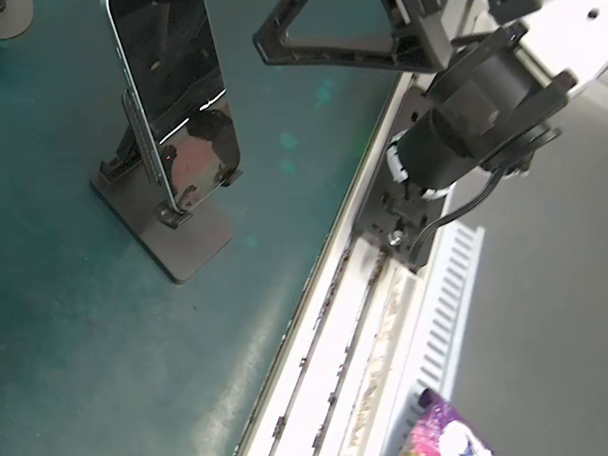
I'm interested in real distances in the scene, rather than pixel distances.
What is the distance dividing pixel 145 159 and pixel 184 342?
134mm

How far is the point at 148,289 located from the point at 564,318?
1.265 ft

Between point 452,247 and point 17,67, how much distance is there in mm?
425

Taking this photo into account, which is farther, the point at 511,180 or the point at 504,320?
the point at 511,180

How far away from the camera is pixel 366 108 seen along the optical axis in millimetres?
541

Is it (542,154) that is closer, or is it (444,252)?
(444,252)

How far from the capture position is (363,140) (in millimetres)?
520

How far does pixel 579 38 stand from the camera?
1.326ft

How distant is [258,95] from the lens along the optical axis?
486 millimetres

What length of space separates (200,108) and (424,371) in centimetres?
27.0

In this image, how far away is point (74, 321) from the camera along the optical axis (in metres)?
0.321

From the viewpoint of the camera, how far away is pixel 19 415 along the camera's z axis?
281mm

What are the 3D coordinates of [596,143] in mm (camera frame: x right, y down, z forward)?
(314, -90, 671)

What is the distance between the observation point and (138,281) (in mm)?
355

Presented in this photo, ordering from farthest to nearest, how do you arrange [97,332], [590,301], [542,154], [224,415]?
[542,154] > [590,301] > [224,415] > [97,332]

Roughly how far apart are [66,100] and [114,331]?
197 millimetres

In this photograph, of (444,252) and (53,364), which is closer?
(53,364)

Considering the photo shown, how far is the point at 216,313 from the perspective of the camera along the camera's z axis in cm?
37.5

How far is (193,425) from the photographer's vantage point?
0.333 metres

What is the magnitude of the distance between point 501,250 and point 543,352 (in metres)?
0.091

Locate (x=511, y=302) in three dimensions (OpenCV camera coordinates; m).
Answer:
(0.174, 0.063, 0.510)

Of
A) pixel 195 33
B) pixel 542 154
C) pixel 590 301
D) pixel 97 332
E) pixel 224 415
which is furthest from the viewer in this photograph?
pixel 542 154

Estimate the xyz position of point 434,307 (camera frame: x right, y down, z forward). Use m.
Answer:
(0.103, 0.064, 0.469)
